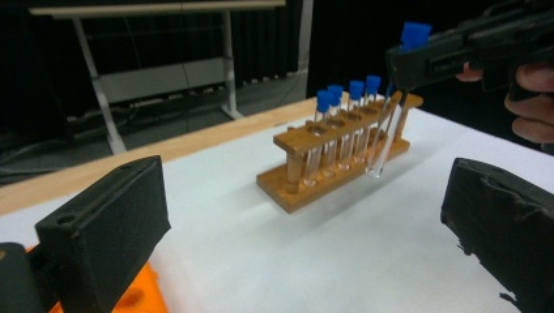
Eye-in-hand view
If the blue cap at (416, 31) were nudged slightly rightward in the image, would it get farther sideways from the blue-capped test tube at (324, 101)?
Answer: Yes.
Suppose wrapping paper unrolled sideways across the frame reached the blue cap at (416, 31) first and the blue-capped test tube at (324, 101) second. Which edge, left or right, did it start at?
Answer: Right.
